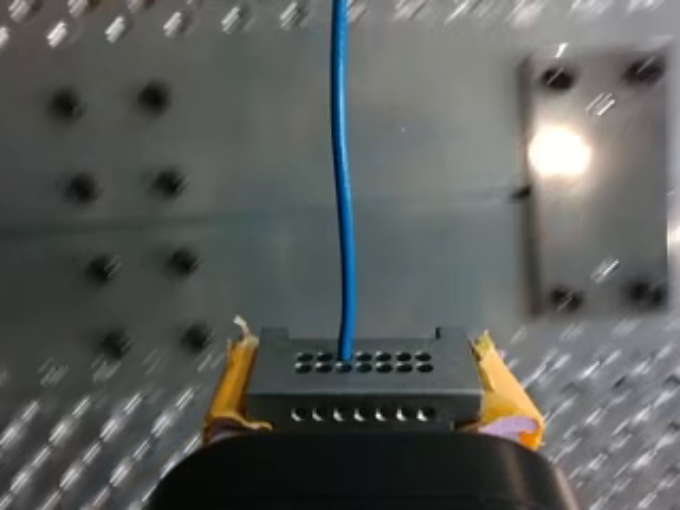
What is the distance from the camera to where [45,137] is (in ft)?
0.754

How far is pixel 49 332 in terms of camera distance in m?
0.243

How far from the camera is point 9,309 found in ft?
0.792

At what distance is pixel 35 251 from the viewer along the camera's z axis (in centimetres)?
23.7

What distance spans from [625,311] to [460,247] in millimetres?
67

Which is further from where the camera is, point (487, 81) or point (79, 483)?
point (79, 483)

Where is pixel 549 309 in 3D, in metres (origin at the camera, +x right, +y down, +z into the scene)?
(0.079, 0.021, 0.241)

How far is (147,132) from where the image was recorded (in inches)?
9.03

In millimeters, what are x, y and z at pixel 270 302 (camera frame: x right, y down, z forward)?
(-26, 18, 241)

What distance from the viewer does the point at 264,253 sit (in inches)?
9.35

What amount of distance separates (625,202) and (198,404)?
0.177 m

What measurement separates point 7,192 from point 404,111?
0.475 feet

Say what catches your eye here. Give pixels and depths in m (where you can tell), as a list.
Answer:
- blue cable [343, 181]
- black connector [368, 400]: 0.110 m

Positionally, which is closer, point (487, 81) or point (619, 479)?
point (487, 81)

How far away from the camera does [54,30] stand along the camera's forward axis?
0.223m

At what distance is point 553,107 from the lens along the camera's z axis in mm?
226

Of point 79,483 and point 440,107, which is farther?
point 79,483

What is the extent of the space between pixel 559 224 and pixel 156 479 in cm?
18.5
